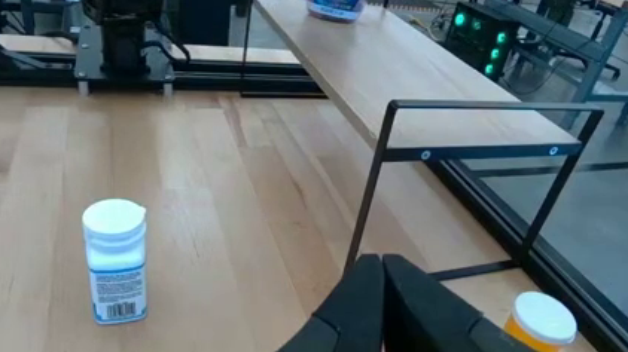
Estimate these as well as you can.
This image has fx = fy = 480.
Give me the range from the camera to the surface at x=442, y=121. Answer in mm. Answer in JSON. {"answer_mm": 401}
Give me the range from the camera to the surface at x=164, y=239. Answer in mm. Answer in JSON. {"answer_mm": 440}
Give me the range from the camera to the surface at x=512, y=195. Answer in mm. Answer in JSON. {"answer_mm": 2362}
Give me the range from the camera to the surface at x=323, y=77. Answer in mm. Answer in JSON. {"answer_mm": 437}
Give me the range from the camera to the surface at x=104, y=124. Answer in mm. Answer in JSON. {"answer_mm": 600}
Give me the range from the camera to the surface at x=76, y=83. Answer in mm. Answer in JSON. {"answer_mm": 665}
